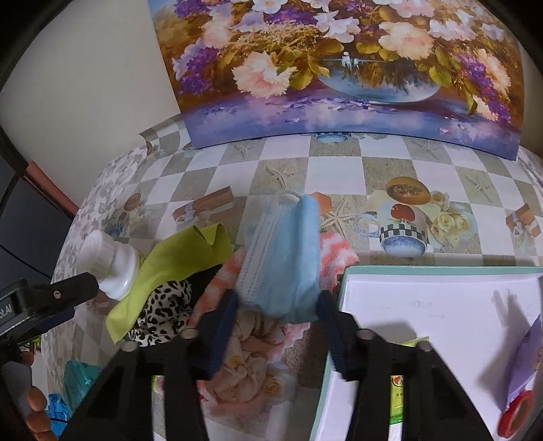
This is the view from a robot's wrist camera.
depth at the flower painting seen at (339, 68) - 0.203 m.
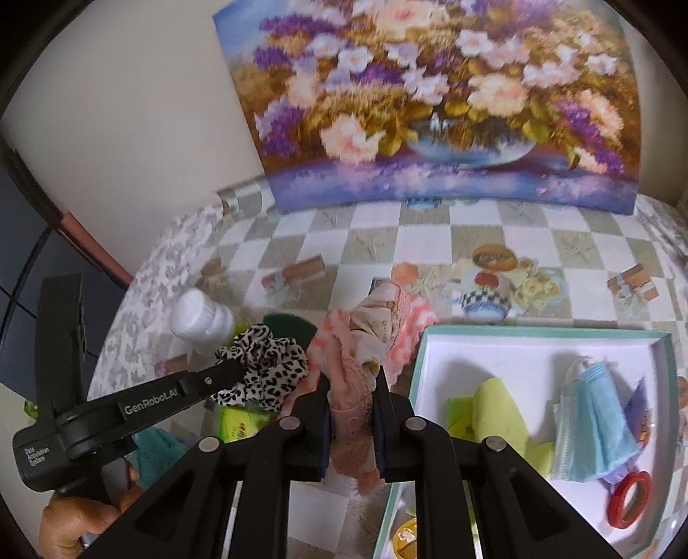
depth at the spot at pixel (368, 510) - 0.175 m.
